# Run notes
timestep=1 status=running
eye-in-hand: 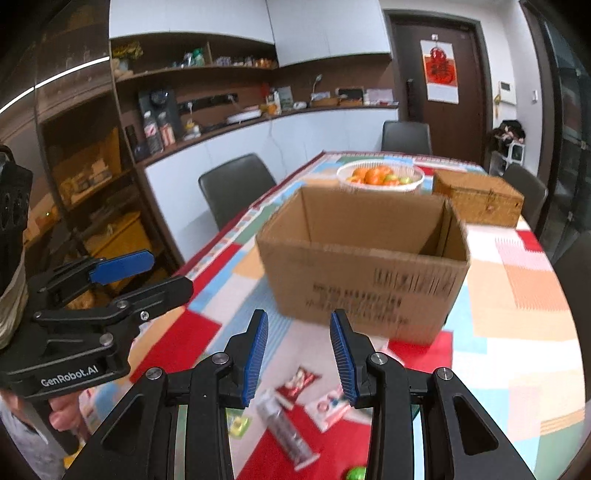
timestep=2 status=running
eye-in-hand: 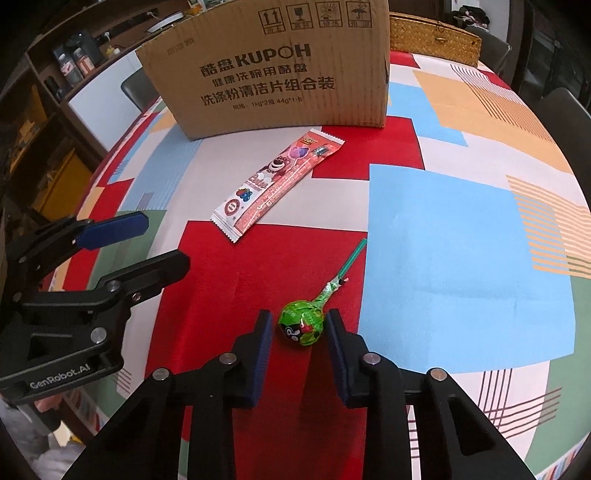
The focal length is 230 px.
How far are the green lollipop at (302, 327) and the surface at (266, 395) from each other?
5.3 cm

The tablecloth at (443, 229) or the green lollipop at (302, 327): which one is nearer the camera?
The green lollipop

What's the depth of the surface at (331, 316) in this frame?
11.0 cm

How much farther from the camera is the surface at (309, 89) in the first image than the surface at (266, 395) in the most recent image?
174.6 cm

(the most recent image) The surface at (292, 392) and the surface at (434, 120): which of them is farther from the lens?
The surface at (434, 120)

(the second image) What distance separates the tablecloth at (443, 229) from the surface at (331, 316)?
10.4 cm

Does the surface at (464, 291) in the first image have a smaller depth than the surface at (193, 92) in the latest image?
Nope

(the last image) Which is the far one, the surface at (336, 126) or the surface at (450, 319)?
The surface at (336, 126)

